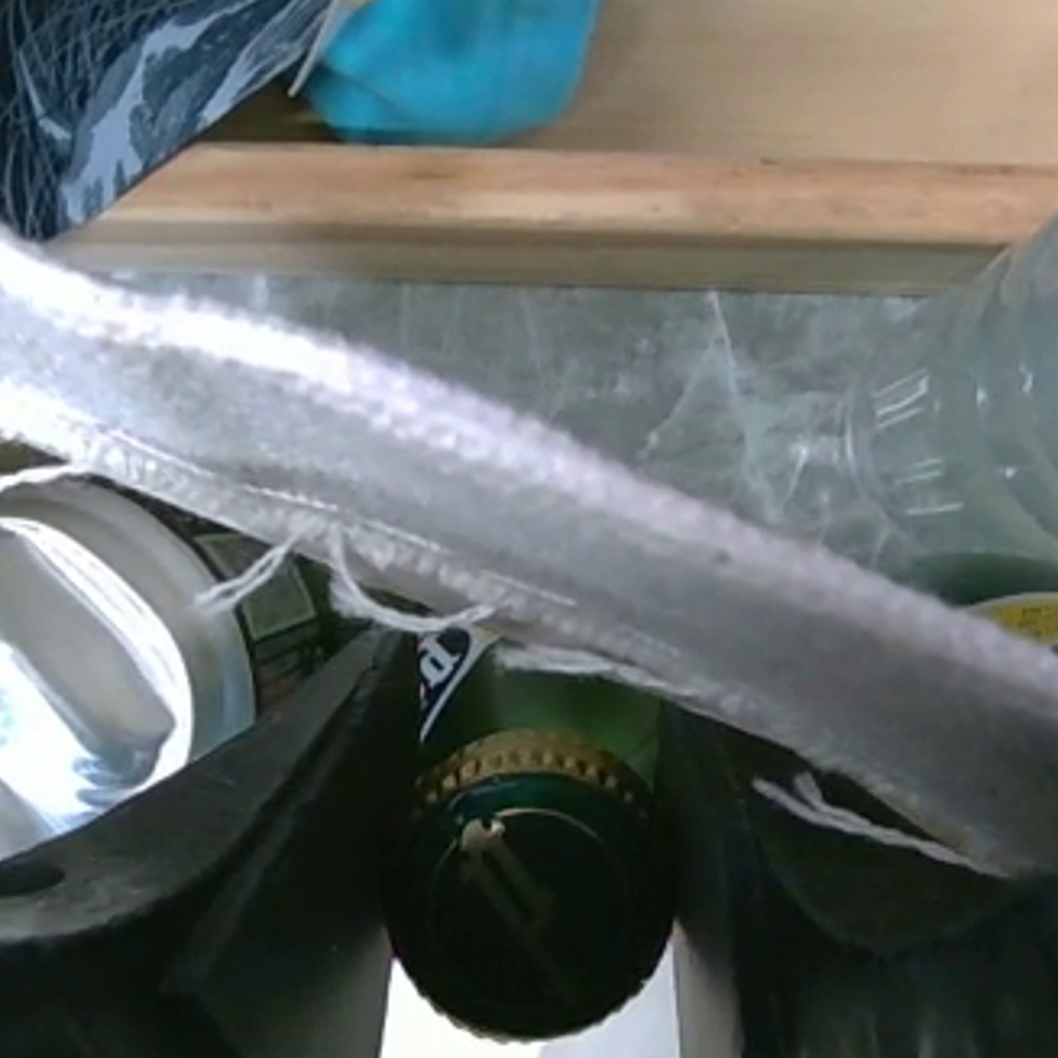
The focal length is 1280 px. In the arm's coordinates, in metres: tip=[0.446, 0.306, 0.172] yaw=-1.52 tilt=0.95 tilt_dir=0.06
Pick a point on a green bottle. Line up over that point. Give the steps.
Green bottle: at (532, 891)
Where the gripper would land: (535, 650)
Error right in the picture ≈ 0.001 m
Error up in the picture ≈ -0.020 m
Picture right, in the arm's axes = (cos(yaw), sin(yaw)) = (cos(-1.52), sin(-1.52)) = (0.051, -0.999)
Picture up, in the arm's axes = (-sin(yaw), cos(yaw)) = (0.999, 0.051)
Move = error right × picture right + error up × picture up = 0.001 × (0.051, -0.999) + (-0.020) × (0.999, 0.051) = (-0.020, -0.002) m
New position = tip + move = (0.446, 0.306) + (-0.020, -0.002) = (0.426, 0.304) m
Distance to move = √((-0.020)² + (-0.002)²) = 0.02010 m
Lined up before moving (within 0.02 m)? 0.02010 ≥ 0.02, so no
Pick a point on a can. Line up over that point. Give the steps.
Can: at (8, 703)
Where the gripper would land: (535, 650)
Error right in the picture ≈ -0.065 m
Error up in the picture ≈ -0.007 m
Picture right, in the arm's axes = (cos(yaw), sin(yaw)) = (cos(-1.52), sin(-1.52)) = (0.051, -0.999)
Picture up, in the arm's axes = (-sin(yaw), cos(yaw)) = (0.999, 0.051)
Move = error right × picture right + error up × picture up = -0.065 × (0.051, -0.999) + (-0.007) × (0.999, 0.051) = (-0.010, 0.065) m
New position = tip + move = (0.446, 0.306) + (-0.010, 0.065) = (0.436, 0.371) m
Distance to move = √((-0.010)² + 0.065²) = 0.066 m
Lined up before moving (within 0.02 m)? 0.066 ≥ 0.02, so no
